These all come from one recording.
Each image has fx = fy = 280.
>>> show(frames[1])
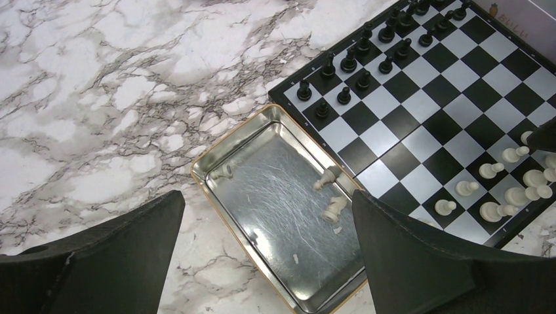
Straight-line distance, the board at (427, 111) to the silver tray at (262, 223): 22.2 cm.
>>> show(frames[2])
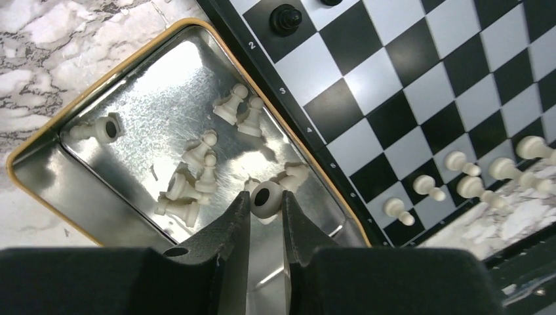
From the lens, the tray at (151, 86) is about 16.8 cm away.
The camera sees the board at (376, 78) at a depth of 18.3 cm.
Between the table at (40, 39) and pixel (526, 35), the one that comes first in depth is the table at (40, 39).
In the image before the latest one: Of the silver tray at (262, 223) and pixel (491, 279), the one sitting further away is the silver tray at (262, 223).
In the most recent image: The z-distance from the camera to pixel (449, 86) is 19.7 cm.
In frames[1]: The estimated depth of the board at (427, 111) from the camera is 31.7 cm.
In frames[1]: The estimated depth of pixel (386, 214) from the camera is 10.5 cm.
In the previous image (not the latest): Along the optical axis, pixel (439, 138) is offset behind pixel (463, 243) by 22.8 cm.
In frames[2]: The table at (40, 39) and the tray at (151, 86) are 5.8 cm apart.
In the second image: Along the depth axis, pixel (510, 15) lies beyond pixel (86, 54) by 3.0 cm.
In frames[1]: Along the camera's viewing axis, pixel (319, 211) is 30.8 cm out.
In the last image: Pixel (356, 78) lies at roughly 18.0 cm from the camera.
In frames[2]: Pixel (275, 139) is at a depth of 19.7 cm.
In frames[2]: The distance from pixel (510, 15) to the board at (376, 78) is 10.1 cm.
